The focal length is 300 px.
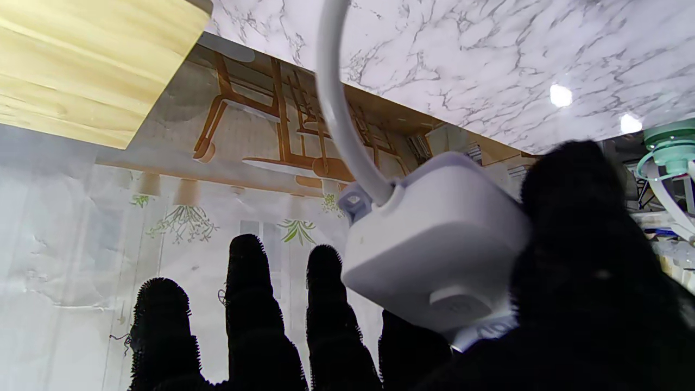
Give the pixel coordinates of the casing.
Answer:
(434, 260)

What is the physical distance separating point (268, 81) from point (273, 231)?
1.164ft

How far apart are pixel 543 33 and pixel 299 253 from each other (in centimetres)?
51.6

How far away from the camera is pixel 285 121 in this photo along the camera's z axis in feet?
2.223

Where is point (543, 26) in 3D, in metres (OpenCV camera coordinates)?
(0.251, -0.212, 0.361)

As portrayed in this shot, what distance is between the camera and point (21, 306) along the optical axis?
1.231ft

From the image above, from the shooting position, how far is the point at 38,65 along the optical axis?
169 mm

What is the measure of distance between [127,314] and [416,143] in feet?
2.964

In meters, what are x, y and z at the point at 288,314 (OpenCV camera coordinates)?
(-0.094, 0.213, 0.546)

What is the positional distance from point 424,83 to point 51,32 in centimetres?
46.1

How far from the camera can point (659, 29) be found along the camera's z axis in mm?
352

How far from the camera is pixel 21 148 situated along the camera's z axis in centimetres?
41.7

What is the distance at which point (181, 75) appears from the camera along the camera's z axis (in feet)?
1.874

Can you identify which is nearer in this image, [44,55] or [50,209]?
[44,55]

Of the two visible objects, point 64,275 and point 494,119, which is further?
point 494,119

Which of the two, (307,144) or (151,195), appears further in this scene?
(307,144)

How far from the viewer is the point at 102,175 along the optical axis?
18.04 inches

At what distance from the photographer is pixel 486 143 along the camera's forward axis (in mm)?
1151
